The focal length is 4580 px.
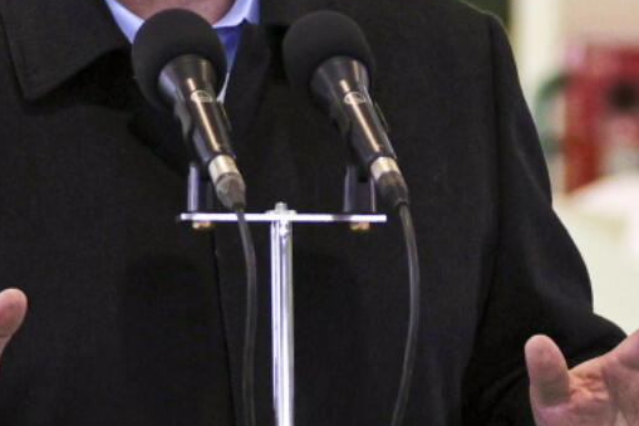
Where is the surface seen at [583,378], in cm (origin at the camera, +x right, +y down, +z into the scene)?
(24, 15, 426)

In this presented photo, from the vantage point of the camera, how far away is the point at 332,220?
401cm

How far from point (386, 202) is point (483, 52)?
0.78 meters

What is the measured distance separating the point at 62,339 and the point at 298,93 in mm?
412

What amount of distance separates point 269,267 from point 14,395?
0.30 metres

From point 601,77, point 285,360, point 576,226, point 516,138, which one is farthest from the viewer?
point 601,77

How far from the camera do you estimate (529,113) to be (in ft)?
16.3

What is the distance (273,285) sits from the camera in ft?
13.0

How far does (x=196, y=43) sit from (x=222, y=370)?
486mm

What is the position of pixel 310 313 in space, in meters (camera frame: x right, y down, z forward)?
(-0.01, 0.10, 4.51)

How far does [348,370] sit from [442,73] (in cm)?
41

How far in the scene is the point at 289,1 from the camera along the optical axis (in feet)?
15.1

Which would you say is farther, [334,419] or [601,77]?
[601,77]

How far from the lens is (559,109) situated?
17017mm

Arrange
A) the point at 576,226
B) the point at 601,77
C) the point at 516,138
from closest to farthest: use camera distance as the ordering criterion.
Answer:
1. the point at 516,138
2. the point at 576,226
3. the point at 601,77

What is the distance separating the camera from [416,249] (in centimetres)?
407

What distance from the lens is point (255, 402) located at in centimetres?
445

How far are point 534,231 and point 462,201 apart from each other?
14 cm

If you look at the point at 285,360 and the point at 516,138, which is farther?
the point at 516,138

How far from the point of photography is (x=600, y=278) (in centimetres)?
1156

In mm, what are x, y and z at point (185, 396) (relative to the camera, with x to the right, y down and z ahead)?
(-130, 177, 4425)

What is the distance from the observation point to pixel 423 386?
451cm

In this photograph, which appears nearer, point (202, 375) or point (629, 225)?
point (202, 375)
